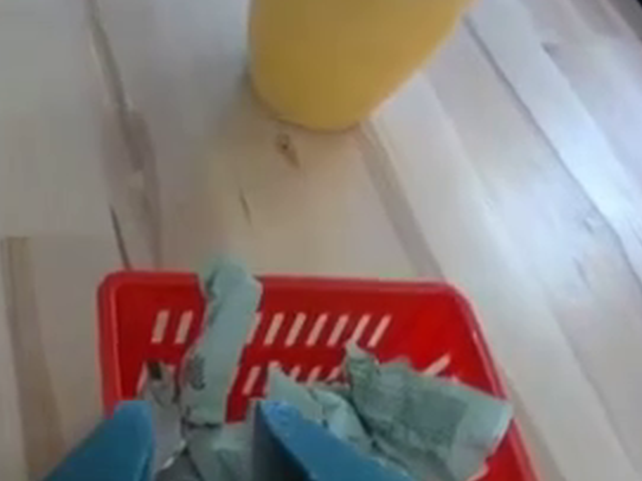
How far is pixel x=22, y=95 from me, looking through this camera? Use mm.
307 mm
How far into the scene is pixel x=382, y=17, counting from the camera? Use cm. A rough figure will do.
31 cm
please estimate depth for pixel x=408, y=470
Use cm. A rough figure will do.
21 cm
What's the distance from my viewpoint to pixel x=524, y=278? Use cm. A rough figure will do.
35 cm
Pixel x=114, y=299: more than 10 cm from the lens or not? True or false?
true
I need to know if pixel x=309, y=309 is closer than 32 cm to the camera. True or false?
true
